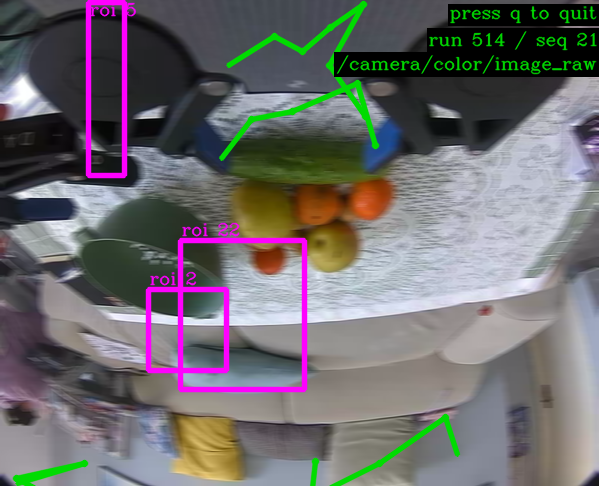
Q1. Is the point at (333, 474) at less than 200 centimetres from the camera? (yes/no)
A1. Yes

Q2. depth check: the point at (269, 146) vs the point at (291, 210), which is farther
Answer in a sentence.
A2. Out of the point at (269, 146) and the point at (291, 210), the one further from the camera is the point at (291, 210).

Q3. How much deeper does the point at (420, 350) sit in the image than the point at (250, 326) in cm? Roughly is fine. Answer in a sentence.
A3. The distance from the camera to the point at (420, 350) exceeds that to the point at (250, 326) by 18 centimetres.

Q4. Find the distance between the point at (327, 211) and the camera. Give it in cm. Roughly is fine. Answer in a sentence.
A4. From the lens, the point at (327, 211) is about 27 centimetres away.

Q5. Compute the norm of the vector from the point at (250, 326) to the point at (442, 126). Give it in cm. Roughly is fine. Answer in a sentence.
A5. The distance separating the point at (250, 326) and the point at (442, 126) is roughly 71 centimetres.

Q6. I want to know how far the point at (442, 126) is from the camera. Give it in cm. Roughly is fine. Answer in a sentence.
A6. The distance from the camera to the point at (442, 126) comes out to 8 centimetres.

